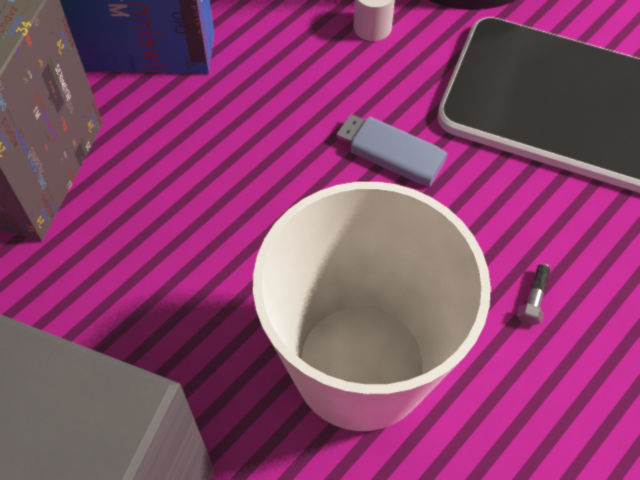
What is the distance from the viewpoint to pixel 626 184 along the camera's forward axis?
1.301ft

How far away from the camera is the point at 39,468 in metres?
0.23

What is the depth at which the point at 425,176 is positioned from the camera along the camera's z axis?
0.39 metres

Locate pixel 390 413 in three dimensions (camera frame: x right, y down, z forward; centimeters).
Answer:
(2.5, 6.3, 31.0)

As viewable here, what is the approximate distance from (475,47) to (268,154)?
119 mm

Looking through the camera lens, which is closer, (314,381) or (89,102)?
(314,381)

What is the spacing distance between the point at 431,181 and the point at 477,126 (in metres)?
0.04

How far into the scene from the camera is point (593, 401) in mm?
350

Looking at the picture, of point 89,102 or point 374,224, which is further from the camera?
point 89,102

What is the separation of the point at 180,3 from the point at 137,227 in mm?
104

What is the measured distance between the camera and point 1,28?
0.33 m

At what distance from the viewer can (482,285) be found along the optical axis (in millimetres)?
289

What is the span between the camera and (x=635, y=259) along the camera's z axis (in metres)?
0.38

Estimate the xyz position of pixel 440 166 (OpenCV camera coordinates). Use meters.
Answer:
(0.056, -0.034, 0.401)

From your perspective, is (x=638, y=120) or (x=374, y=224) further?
(x=638, y=120)

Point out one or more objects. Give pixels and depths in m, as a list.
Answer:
- plug (393,149): 0.400 m
- cap (373,18): 0.431 m

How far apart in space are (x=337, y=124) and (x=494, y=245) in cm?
9.7

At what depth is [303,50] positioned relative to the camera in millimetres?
442
